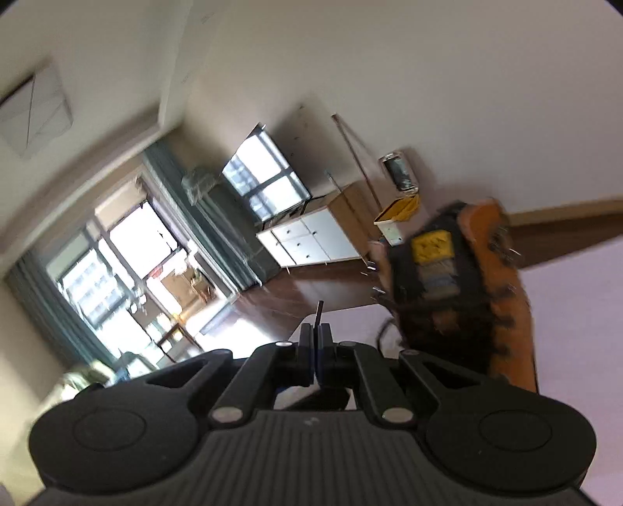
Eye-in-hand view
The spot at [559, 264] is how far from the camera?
1.0 ft
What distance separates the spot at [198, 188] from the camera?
10.2 ft
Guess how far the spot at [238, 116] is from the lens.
7.7 ft
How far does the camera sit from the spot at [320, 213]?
6.7 ft
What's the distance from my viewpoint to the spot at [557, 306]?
0.8 ft
